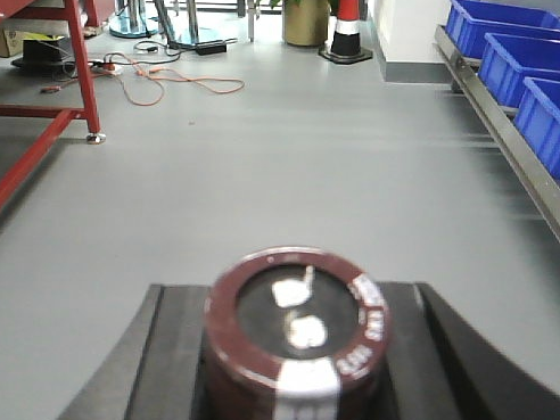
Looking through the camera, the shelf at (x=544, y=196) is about 5 feet away.
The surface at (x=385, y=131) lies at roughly 8 feet from the camera.
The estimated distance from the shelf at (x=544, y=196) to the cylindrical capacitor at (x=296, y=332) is 6 feet.
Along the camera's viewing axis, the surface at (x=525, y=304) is 5 feet out.
